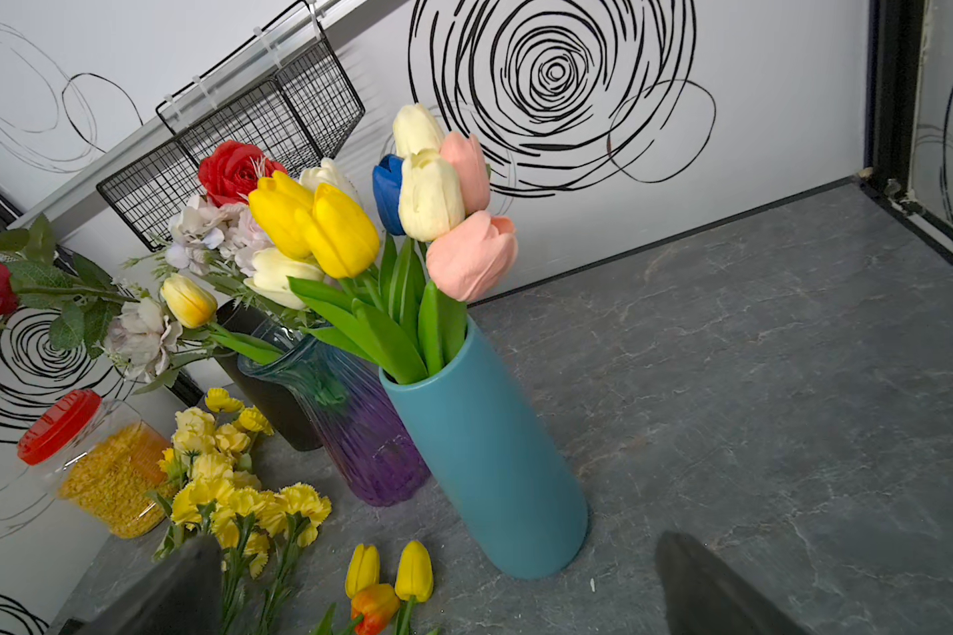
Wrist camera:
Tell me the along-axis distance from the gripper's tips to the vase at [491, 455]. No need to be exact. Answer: ~16 cm
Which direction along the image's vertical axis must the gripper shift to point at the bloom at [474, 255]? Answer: up
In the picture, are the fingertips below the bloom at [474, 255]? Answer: yes
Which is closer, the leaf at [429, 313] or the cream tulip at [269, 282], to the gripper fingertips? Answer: the leaf
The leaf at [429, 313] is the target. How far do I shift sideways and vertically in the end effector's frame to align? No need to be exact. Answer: left 1 cm, down 3 cm
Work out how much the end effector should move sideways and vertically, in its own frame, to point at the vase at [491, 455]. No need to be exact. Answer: right 3 cm, down 13 cm
